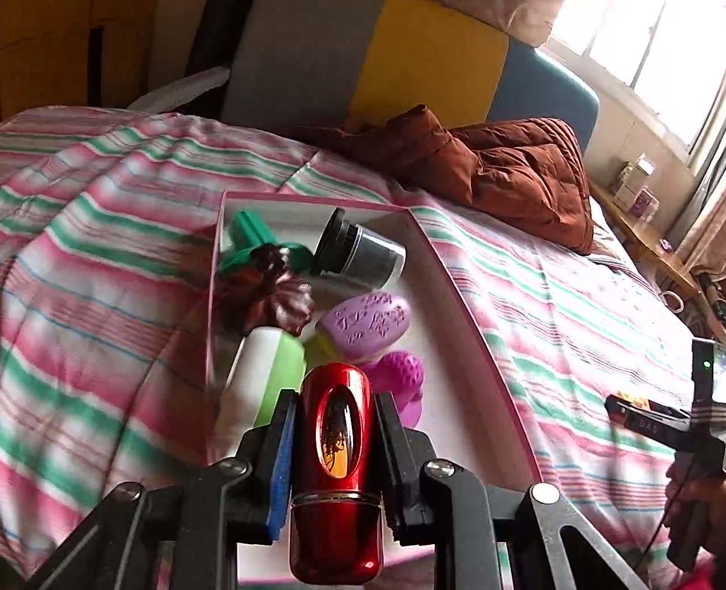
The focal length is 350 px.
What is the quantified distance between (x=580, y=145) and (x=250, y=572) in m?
1.252

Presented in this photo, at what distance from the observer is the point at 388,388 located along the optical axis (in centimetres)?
19.4

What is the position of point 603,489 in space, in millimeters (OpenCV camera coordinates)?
(220, 169, 224)

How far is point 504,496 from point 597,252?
73.1cm

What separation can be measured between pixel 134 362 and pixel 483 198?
46.8 cm

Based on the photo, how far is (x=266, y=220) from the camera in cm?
31.4

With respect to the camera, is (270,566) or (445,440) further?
(445,440)

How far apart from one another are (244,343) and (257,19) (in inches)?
40.90

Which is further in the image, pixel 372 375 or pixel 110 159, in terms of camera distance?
pixel 110 159

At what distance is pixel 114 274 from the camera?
9.06 inches

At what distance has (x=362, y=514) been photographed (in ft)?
0.255

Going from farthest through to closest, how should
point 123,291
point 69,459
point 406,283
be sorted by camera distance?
point 406,283, point 123,291, point 69,459

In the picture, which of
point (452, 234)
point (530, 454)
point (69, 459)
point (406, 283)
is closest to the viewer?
point (69, 459)

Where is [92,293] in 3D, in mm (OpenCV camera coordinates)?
(-206, -3, 211)

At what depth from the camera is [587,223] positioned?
0.555 m

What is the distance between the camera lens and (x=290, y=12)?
0.745 m

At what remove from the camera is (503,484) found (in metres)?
0.202

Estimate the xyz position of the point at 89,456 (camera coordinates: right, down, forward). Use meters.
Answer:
(-0.148, 0.088, 0.134)

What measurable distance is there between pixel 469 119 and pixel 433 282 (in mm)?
803

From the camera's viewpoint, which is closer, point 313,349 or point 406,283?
point 313,349

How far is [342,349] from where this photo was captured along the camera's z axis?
0.723 feet

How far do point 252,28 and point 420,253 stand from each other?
0.928m

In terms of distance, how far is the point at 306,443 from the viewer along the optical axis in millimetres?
92
